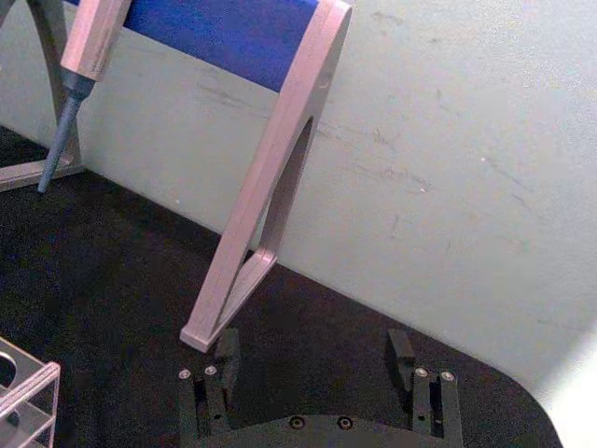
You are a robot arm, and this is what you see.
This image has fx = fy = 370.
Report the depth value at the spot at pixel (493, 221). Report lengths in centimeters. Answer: Approx. 38.2 centimeters.
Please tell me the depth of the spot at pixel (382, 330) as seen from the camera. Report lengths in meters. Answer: Approx. 0.412 meters.
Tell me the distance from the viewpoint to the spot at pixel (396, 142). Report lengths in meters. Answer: Approx. 0.380 meters.
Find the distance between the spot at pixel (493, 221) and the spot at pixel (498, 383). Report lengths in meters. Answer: Approx. 0.182 meters.
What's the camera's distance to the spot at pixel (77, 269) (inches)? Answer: Approx. 13.1 inches.
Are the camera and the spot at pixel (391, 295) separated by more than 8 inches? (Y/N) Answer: Y.
